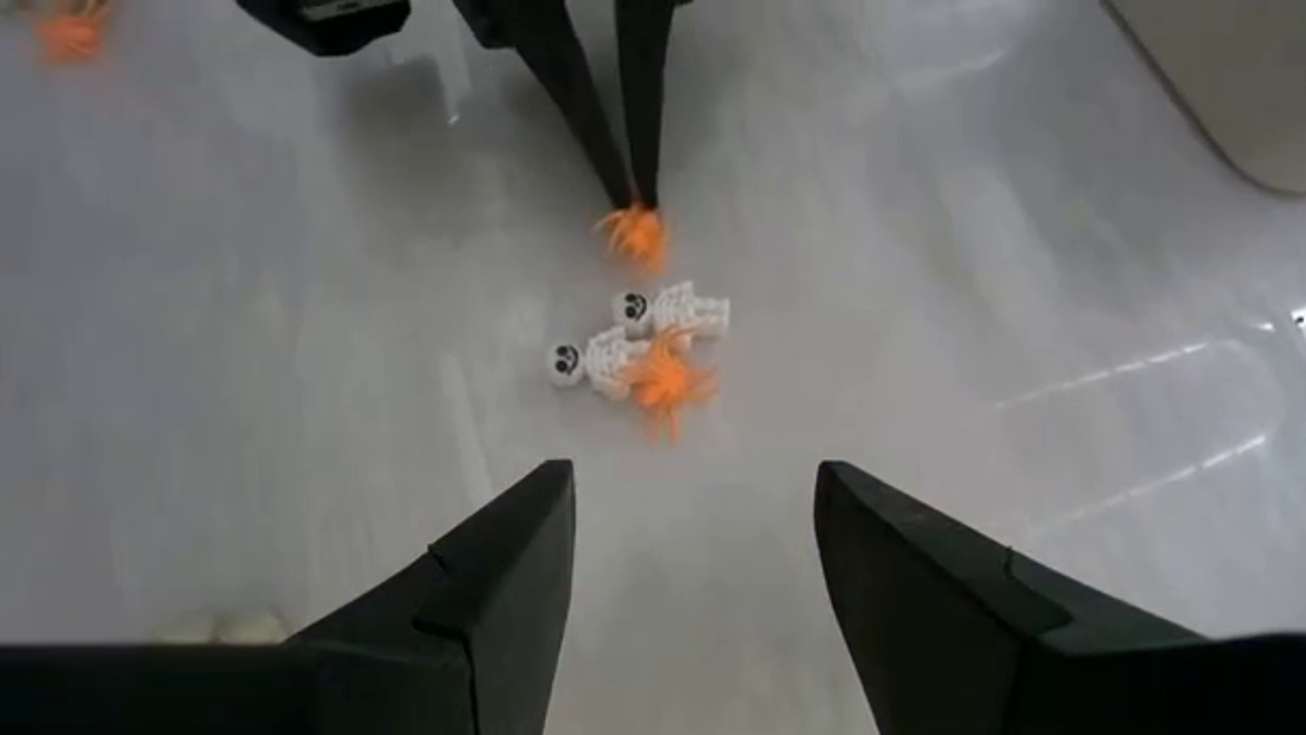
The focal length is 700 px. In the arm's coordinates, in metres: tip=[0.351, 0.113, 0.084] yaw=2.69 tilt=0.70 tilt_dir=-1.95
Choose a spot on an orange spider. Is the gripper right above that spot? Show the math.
Orange spider: at (666, 385)
Going straight down, the gripper lands at: (703, 556)
Offset right in the picture ≈ -0.010 m
Offset up in the picture ≈ 0.048 m
Picture right, in the arm's axes = (cos(yaw), sin(yaw)) = (cos(2.69), sin(2.69)) = (-0.900, 0.436)
Picture up, in the arm's axes = (-sin(yaw), cos(yaw)) = (-0.436, -0.900)
Move = offset right × picture right + offset up × picture up = -0.010 × (-0.900, 0.436) + 0.048 × (-0.436, -0.900) = (-0.012, -0.048) m
Target = tip + move = (0.351, 0.113) + (-0.012, -0.048) = (0.339, 0.065) m
Distance to move = √((-0.012)² + (-0.048)²) = 0.049 m
Lined up (within 0.02 m)? 0.049 ≥ 0.02, so no
